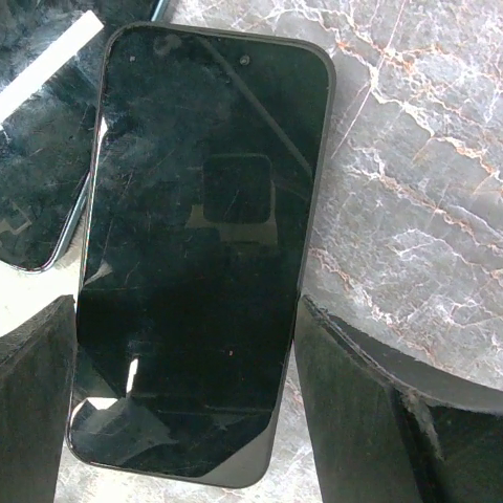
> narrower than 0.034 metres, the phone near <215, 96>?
no
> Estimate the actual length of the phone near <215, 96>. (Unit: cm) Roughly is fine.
15
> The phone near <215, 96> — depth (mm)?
138
